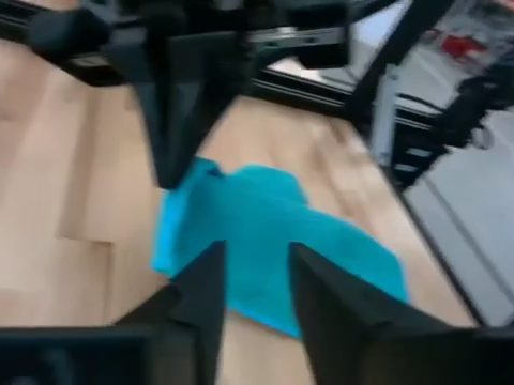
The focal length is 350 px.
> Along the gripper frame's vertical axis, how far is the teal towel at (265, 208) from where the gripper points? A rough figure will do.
Down by 0.06 m.
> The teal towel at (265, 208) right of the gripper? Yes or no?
Yes.
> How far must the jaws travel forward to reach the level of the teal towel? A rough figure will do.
Around 0.20 m.
